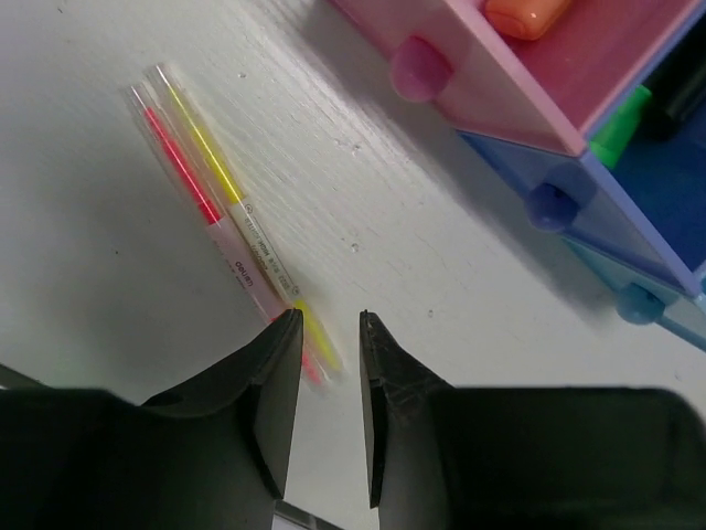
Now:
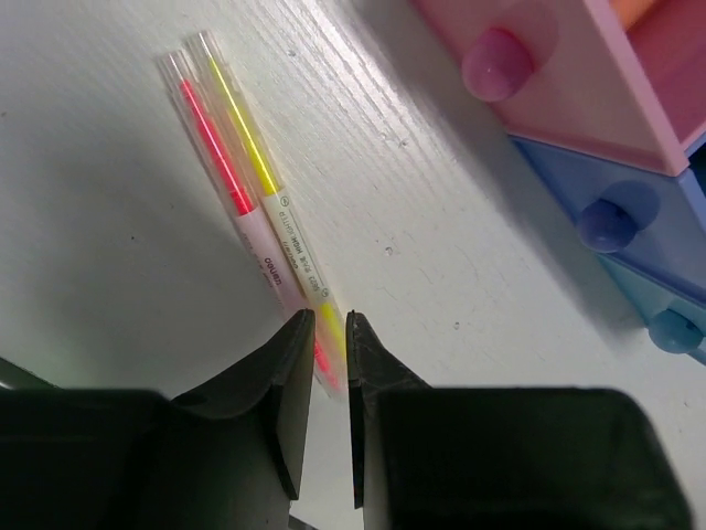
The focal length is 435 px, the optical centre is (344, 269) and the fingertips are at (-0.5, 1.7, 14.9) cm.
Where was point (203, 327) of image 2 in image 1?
[186, 330]
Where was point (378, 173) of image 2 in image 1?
[336, 176]
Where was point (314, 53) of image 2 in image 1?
[263, 73]
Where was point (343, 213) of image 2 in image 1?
[307, 215]
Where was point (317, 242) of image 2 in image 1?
[285, 244]
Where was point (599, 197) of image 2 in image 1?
[542, 180]
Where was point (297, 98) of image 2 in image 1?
[252, 115]
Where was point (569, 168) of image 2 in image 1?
[513, 156]
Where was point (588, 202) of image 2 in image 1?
[534, 186]
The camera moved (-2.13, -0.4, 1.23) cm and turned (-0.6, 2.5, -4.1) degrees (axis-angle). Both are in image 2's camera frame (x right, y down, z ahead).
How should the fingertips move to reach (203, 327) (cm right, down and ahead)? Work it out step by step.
In image 1: (186, 330)
Lens distortion: small
Without the rotation = (186, 330) rotated by (0.6, -2.5, 4.1) degrees = (161, 314)
Parallax in x = 161 − 203 = -42 px
Pixels from centre = 161 − 344 = -183 px
Depth = (focal length × move right − pixels from centre × move ahead) / parallax = (435 × (-2.13) − (-183) × 1.23) / (-42) = (-926.55 − (-225.09)) / (-42) = -701.46 / (-42) = 16.7 cm
Right of the camera = (x − centre x) × depth / focal length = (203 − 344) × 16.7 / 435 = -5.4 cm
Down from the camera = (y − centre y) × depth / focal length = (327 − 269) × 16.7 / 435 = 2.2 cm
Offset = (right, down, depth) − fingertips = (-5.4, 2.2, 16.7) − (-0.5, 1.7, 14.9) = (-4.9, 0.5, 1.8) cm
Would the fingertips close on that exact spot? maybe
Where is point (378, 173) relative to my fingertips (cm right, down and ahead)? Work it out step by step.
In image 1: (336, 176)
Lens distortion: small
Without the rotation = (336, 176) rotated by (0.6, -2.5, 4.1) degrees = (324, 170)
Parallax in x = 324 − 378 = -54 px
Pixels from centre = 324 − 344 = -20 px
Depth = (focal length × move right − pixels from centre × move ahead) / parallax = (435 × (-2.13) − (-20) × 1.23) / (-54) = (-926.55 − (-24.6)) / (-54) = -901.95 / (-54) = 16.7 cm
Right of the camera = (x − centre x) × depth / focal length = (378 − 344) × 16.7 / 435 = 1.3 cm
Down from the camera = (y − centre y) × depth / focal length = (173 − 269) × 16.7 / 435 = -3.7 cm
Offset = (right, down, depth) − fingertips = (1.3, -3.7, 16.7) − (-0.5, 1.7, 14.9) = (1.8, -5.4, 1.8) cm
Would the fingertips close on that exact spot? no
